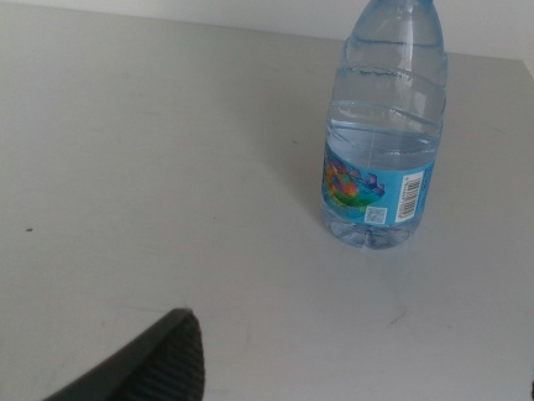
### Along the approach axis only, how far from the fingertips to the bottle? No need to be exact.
roughly 18 cm

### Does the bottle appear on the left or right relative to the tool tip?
right

